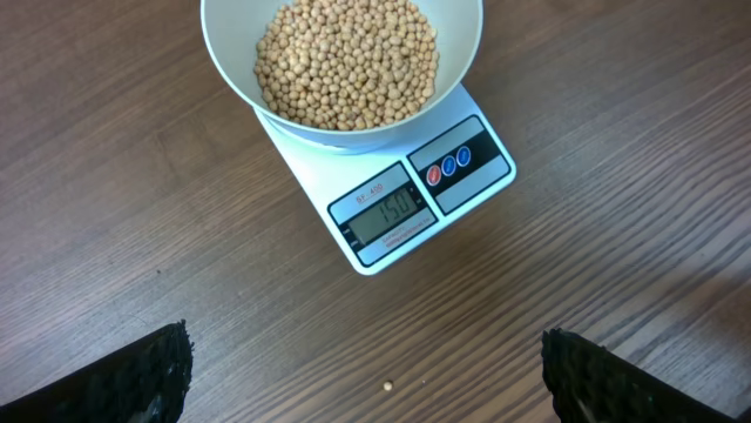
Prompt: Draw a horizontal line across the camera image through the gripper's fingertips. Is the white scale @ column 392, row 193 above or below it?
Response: In the camera image, the white scale @ column 392, row 193 is above the gripper's fingertips.

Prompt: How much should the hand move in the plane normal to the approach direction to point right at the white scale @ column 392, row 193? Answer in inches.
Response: Go 0.5 in to the right and 1.7 in down.

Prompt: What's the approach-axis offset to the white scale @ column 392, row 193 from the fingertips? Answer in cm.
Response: 19.7 cm or so.

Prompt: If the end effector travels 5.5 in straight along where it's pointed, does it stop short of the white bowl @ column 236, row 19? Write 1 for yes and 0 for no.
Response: 1

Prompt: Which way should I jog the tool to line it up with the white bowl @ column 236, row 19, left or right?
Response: Left, that's it.

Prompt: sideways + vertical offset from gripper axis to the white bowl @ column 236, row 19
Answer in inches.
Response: The alignment correction needed for the white bowl @ column 236, row 19 in the gripper's own frame is 3.7 in to the left and 3.0 in up.

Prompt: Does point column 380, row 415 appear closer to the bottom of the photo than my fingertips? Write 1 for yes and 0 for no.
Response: 1.

